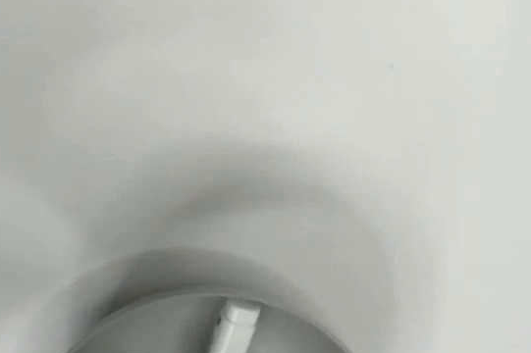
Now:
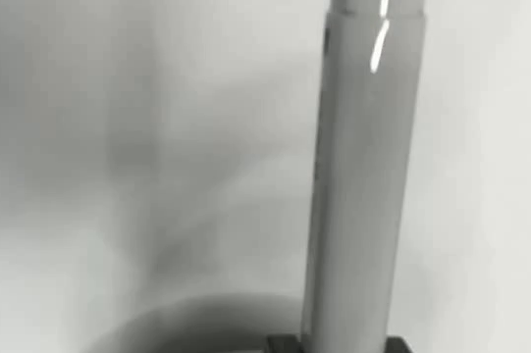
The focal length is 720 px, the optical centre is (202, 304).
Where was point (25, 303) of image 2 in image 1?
[62, 214]
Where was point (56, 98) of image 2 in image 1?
[149, 49]
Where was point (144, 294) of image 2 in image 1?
[163, 237]
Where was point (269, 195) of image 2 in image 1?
[287, 181]
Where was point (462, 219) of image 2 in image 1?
[432, 249]
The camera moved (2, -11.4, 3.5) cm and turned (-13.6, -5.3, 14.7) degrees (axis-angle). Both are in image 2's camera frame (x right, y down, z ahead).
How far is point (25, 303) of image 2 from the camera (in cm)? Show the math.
Match in image 1: (62, 214)
Lens distortion: small
Without the rotation = (62, 214) rotated by (13.6, 5.3, -14.7) degrees = (83, 69)
Parallax in y = 69 − 303 = -234 px
Pixels from centre = 69 − 304 = -235 px
Depth = (focal length × move down − pixels from centre × move ahead) / parallax = (720 × (-11.4) − (-235) × 3.5) / (-234) = (-8208 − (-822.5)) / (-234) = -7385.5 / (-234) = 31.6 cm
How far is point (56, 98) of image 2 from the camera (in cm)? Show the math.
Match in image 1: (149, 49)
Lens distortion: small
Without the rotation = (149, 49) rotated by (13.6, 5.3, -14.7) degrees = (119, -144)
Parallax in y = -144 − 98 = -242 px
Pixels from centre = -144 − 304 = -448 px
Depth = (focal length × move down − pixels from centre × move ahead) / parallax = (720 × (-11.4) − (-448) × 3.5) / (-242) = (-8208 − (-1568)) / (-242) = -6640 / (-242) = 27.4 cm
